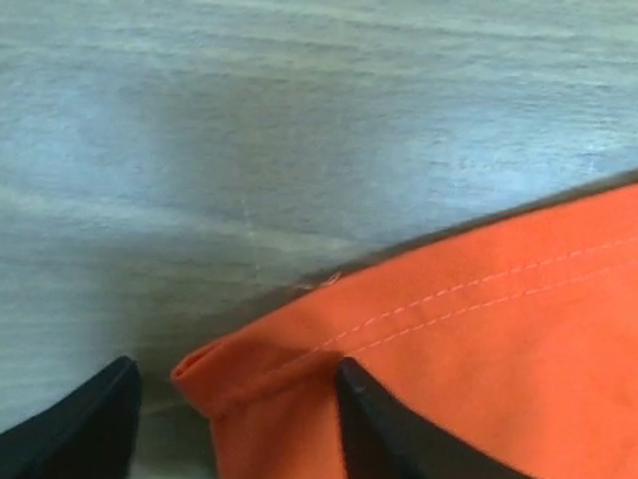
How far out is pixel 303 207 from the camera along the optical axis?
0.148 m

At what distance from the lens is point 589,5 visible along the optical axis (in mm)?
152

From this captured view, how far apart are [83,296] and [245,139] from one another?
0.168 ft

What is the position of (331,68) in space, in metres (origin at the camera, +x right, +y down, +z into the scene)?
(0.002, -0.037, 0.145)

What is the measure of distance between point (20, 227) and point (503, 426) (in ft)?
0.405

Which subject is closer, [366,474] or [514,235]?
[366,474]

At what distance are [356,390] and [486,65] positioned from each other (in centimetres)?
7.8

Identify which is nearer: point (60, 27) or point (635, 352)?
point (60, 27)

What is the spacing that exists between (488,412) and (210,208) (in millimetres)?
83

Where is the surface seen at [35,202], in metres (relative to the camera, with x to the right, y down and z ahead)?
(-0.063, -0.008, 0.140)

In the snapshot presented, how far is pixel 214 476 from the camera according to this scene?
0.154 m

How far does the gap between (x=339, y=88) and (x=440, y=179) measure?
31 mm

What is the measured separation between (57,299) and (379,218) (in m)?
0.076

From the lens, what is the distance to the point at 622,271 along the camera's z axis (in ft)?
0.514

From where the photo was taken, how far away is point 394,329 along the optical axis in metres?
0.151

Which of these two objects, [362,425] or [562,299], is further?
[562,299]

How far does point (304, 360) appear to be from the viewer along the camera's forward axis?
5.86 inches

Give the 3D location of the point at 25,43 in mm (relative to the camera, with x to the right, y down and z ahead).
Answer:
(-62, -42, 135)

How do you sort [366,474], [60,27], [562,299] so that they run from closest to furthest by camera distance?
1. [366,474]
2. [60,27]
3. [562,299]

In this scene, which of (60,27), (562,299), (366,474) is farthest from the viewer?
(562,299)

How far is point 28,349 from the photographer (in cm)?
14.3

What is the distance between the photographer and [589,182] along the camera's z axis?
157 mm

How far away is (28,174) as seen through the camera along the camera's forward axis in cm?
13.9
